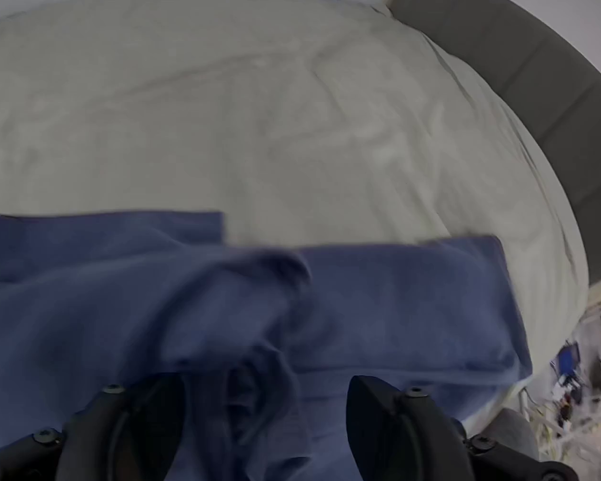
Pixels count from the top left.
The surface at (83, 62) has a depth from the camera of 7.4 inches.
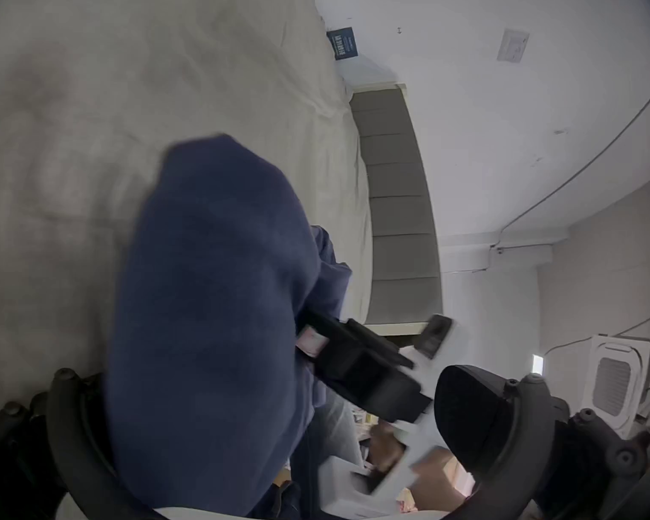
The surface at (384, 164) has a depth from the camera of 36.9 inches.
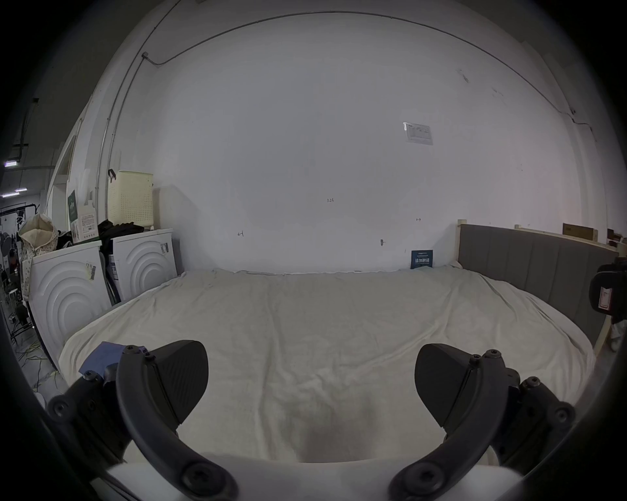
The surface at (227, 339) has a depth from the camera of 18.5 inches.
